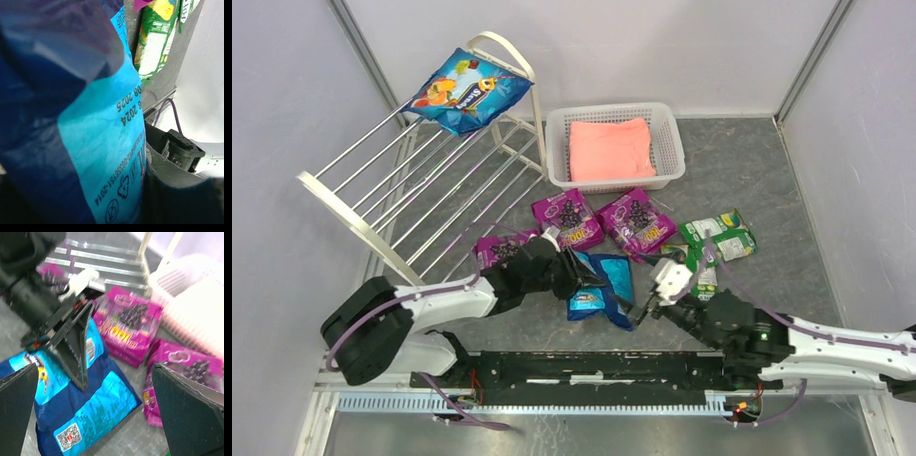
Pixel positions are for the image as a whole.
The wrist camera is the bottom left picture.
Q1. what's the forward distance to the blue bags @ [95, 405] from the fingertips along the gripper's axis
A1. Close to 3.1 centimetres.

